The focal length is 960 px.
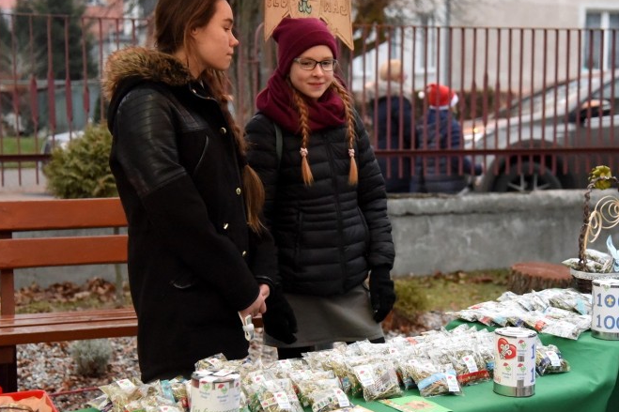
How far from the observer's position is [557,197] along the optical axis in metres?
8.14

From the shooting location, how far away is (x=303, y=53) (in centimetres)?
339

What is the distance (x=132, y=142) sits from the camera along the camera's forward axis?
2784 mm

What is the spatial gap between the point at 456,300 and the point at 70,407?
3298mm

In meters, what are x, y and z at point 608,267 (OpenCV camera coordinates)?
(1.18, 0.25, 3.77)

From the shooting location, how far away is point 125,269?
24.9 feet

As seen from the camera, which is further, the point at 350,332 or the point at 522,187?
the point at 522,187

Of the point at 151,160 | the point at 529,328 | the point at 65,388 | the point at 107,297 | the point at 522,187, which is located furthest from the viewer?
the point at 522,187

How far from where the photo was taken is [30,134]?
25.8 feet

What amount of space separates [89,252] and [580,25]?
61.6ft

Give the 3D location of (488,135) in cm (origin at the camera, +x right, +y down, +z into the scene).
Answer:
(158, -62, 842)

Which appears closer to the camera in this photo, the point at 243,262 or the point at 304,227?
the point at 243,262

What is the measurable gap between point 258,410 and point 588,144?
6467 millimetres

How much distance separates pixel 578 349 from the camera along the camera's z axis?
310cm

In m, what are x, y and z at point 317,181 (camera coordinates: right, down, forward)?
(0.03, -0.09, 3.45)

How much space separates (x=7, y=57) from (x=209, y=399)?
9550 mm

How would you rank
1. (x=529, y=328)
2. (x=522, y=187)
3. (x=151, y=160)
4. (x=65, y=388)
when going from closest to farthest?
(x=151, y=160) < (x=529, y=328) < (x=65, y=388) < (x=522, y=187)

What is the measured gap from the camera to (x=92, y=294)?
7.09 meters

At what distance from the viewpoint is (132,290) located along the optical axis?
9.79 ft

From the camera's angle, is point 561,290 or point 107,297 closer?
point 561,290

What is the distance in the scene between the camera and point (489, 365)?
2.79 metres

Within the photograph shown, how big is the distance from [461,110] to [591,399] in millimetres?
5366

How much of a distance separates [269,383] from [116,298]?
4586 millimetres
